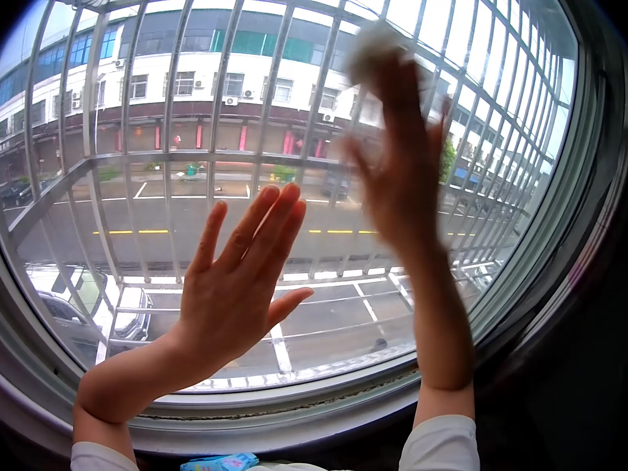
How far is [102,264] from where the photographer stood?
0.543 m

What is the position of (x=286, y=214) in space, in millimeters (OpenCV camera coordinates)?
(-22, -16, 185)

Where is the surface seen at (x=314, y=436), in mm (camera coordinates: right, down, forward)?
(1, 456, 408)

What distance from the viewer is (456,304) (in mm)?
204

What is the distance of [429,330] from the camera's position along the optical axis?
225mm

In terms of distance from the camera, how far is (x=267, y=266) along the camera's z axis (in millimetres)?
186

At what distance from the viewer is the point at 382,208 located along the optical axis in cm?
17.0

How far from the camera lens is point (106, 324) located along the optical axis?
48.5 cm

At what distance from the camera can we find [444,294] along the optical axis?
19.8 cm

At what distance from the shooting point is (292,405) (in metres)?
0.433

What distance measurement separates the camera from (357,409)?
0.472 meters

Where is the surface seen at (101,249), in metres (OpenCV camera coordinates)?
(-0.683, 0.037, 0.550)
